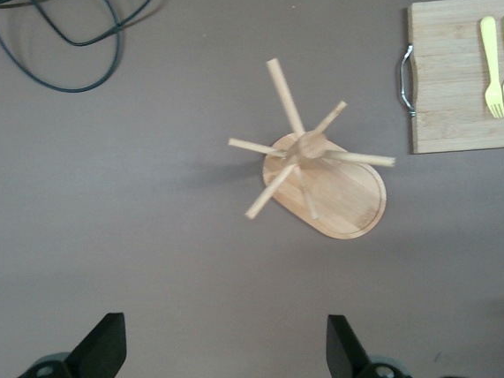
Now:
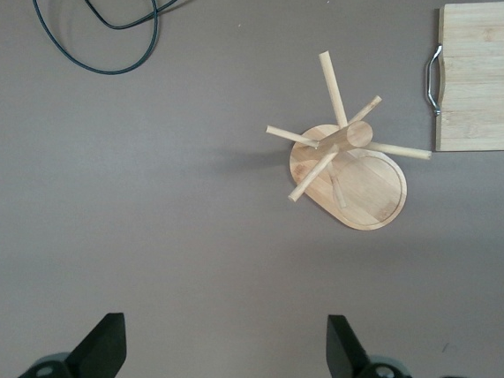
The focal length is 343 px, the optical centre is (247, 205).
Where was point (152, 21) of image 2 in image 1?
[114, 36]
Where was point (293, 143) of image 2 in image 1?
[263, 154]
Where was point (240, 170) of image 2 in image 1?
[213, 184]
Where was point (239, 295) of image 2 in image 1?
[220, 313]
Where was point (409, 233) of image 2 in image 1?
[391, 240]
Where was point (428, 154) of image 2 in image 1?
[392, 160]
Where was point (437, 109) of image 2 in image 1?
[412, 111]
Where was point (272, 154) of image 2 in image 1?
[245, 166]
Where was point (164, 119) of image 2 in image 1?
[132, 135]
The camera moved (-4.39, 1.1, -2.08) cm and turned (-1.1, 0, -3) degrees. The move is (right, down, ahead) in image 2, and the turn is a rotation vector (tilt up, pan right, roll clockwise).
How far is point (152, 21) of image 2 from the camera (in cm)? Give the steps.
In image 1: (114, 36)
Lens distortion: small
Corrected for the turn = (114, 36) rotated by (1.1, 0, 3) degrees = (122, 21)
Shift in x = 122 − 152 = -30 px
Pixels from centre = 122 − 247 = -125 px
Depth = (focal length × move right − pixels from centre × move ahead) / shift = (343 × (-4.39) − (-125) × (-2.08)) / (-30) = (-1505.77 − 260) / (-30) = -1765.77 / (-30) = 58.9 cm
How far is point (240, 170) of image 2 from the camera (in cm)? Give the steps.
In image 1: (213, 184)
Lens distortion: small
Corrected for the turn = (213, 184) rotated by (1.1, 0, 3) degrees = (214, 176)
Shift in x = 214 − 240 = -26 px
Pixels from centre = 214 − 247 = -33 px
Depth = (focal length × move right − pixels from centre × move ahead) / shift = (343 × (-4.39) − (-33) × (-2.08)) / (-26) = (-1505.77 − 68.64) / (-26) = -1574.41 / (-26) = 60.6 cm
